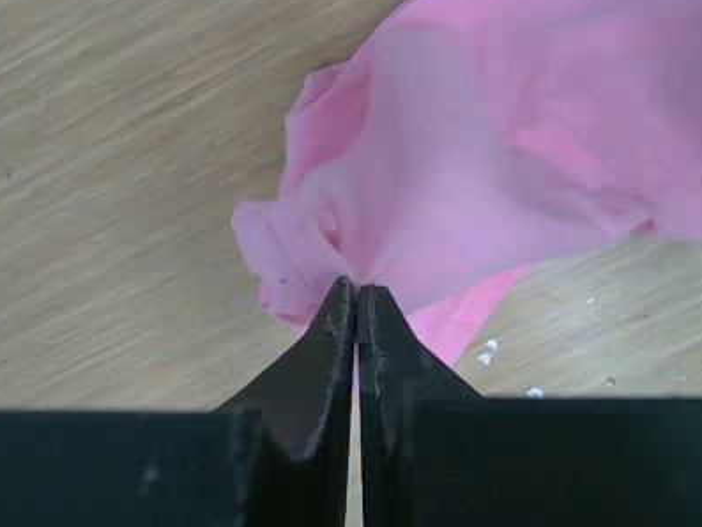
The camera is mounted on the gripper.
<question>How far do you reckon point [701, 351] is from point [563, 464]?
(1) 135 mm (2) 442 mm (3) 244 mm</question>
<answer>(2) 442 mm</answer>
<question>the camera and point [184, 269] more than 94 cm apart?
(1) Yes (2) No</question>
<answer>(2) No</answer>
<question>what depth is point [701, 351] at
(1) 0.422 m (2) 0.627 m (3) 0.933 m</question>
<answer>(1) 0.422 m</answer>
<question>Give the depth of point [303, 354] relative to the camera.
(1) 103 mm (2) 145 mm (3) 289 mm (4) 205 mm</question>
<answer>(1) 103 mm</answer>
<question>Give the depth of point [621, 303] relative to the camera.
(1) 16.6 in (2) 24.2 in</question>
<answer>(1) 16.6 in</answer>
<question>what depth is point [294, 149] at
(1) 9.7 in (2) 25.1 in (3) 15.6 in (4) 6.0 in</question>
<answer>(3) 15.6 in</answer>
